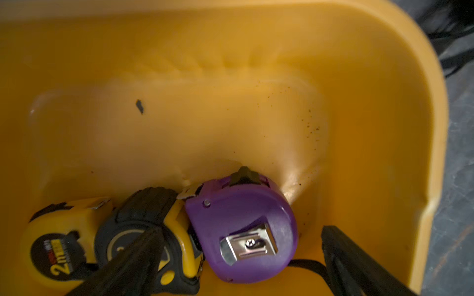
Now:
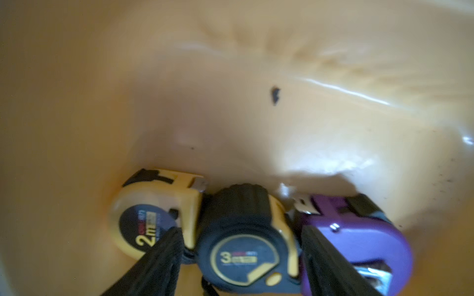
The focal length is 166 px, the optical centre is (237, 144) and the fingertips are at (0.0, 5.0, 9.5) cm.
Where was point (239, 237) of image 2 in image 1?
[124, 234]
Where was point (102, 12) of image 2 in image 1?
out of view
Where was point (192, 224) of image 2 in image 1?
[92, 239]
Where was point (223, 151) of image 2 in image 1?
[118, 167]
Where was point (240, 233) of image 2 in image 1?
[122, 231]
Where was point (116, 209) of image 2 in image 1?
[25, 246]
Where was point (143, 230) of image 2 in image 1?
[54, 259]
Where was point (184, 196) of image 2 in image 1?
[78, 216]
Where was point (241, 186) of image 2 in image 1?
[138, 192]
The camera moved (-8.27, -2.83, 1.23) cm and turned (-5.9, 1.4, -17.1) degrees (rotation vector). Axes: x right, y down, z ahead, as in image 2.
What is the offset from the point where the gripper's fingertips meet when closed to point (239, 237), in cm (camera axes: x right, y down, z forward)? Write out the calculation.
Match in image 1: (124, 234)
Lens distortion: small
With the camera's turn undone = (124, 234) rotated by (5.9, -1.4, 17.1) degrees = (104, 178)
Disparity in x = 104 − 239 = -135 px
Pixels from centre = 104 − 237 = -133 px
Depth = (focal length × move right − pixels from centre × move ahead) / disparity = (166 × (-8.27) − (-133) × 1.23) / (-135) = (-1372.82 − (-163.59)) / (-135) = -1209.23 / (-135) = 9.0 cm
Right of the camera ≈ 0.1 cm
Down from the camera ≈ 4.7 cm
Offset = (right, down, depth) − fingertips = (0.1, 4.7, 9.0) − (0.0, 5.0, 9.5) = (0.1, -0.3, -0.5) cm
If I closed now, would that point be between the fingertips? yes
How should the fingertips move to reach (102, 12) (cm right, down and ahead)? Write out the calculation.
Match in image 1: out of view, so can't triangulate
Estimated depth ≈ 9.0 cm
Right of the camera ≈ -7.4 cm
Down from the camera ≈ -6.7 cm
Offset = (right, down, depth) − fingertips = (-7.4, -6.7, 9.0) − (0.0, 5.0, 9.5) = (-7.4, -11.7, -0.5) cm
If I closed now, would that point be between the fingertips? no
